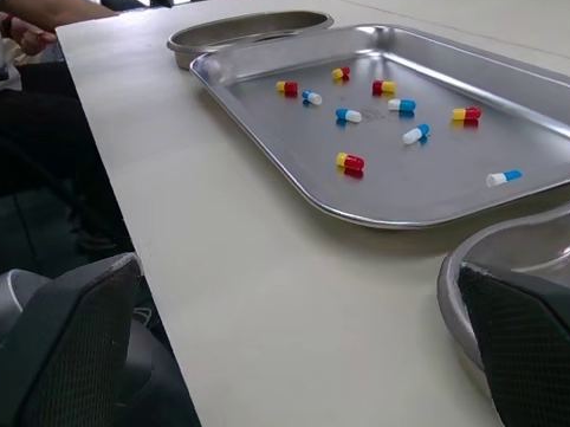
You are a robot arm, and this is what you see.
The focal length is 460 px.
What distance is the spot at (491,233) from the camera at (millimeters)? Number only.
178
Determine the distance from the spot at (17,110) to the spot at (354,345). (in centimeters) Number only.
106.9
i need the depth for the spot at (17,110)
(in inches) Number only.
39.2
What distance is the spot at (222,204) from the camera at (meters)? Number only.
0.260
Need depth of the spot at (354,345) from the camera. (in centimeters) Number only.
17.3
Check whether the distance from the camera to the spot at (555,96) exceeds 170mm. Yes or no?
yes
